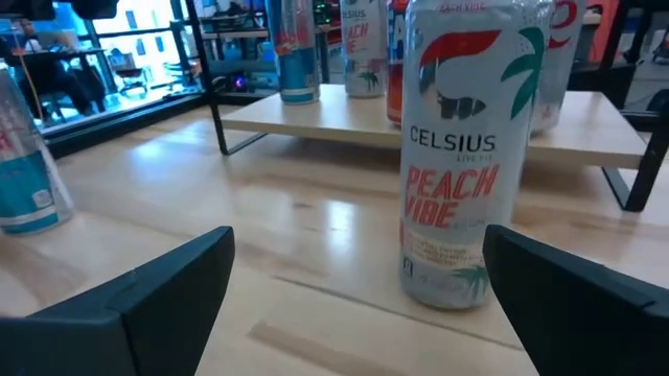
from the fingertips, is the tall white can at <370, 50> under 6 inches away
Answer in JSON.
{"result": false}

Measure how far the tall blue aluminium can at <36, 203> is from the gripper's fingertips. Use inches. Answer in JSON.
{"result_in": 12.0}

